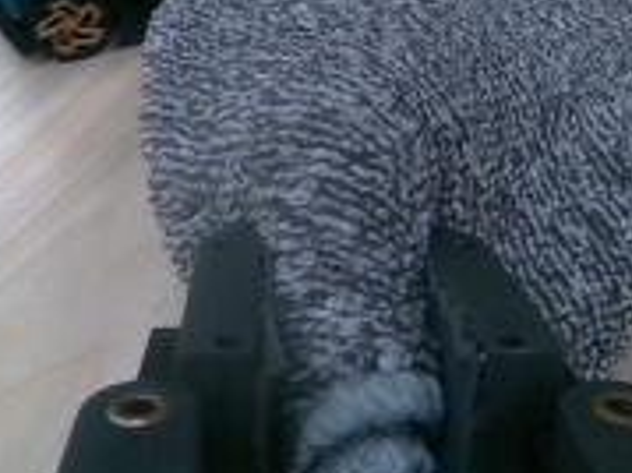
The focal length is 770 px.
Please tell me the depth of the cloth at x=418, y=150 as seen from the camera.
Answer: 101 mm.
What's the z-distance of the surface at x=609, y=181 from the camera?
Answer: 110 mm.
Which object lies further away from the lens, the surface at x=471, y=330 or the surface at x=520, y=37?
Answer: The surface at x=520, y=37.
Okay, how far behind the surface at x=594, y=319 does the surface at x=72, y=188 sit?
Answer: 71 mm.
